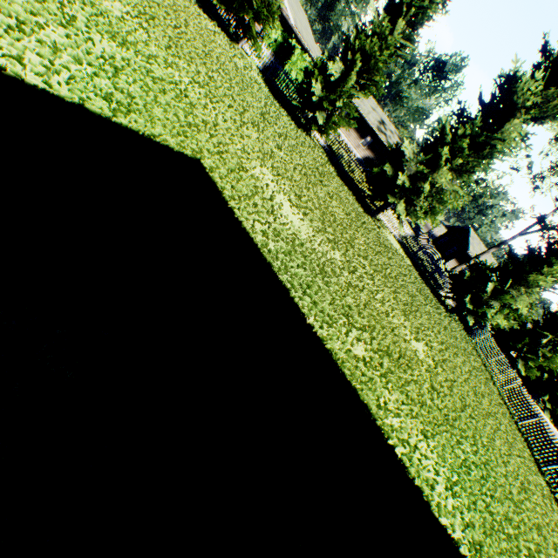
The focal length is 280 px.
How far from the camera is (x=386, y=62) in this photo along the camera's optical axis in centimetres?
1499

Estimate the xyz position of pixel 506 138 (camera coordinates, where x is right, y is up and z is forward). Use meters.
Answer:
(12.02, 7.42, 14.71)

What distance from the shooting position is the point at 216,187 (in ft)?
17.8

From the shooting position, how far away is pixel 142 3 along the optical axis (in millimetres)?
8438

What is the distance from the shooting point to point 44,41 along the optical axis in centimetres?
403

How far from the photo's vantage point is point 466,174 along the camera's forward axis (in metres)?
16.2

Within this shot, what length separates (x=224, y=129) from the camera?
7.54m

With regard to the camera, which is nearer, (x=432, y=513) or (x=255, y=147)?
(x=432, y=513)

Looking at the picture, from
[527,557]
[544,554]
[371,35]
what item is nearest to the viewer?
[527,557]

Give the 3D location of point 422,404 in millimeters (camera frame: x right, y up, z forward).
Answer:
(3544, -3113, 6895)

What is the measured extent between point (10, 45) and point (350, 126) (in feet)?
57.0

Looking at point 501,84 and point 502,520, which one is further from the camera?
point 501,84

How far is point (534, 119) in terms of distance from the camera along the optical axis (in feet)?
48.0

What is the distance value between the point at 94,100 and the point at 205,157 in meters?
2.02

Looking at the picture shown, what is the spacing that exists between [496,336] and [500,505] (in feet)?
70.1

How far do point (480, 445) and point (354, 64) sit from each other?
1828 cm

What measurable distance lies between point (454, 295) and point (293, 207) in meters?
19.2

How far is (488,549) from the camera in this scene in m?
5.37

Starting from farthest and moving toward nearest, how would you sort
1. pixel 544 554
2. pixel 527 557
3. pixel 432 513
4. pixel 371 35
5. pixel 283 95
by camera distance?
pixel 283 95, pixel 371 35, pixel 544 554, pixel 527 557, pixel 432 513

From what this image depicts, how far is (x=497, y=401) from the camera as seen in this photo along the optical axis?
1487cm

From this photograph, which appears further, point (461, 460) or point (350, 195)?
point (350, 195)

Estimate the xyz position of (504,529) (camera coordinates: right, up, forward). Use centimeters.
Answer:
(515, -573, 638)

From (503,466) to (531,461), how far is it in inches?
219
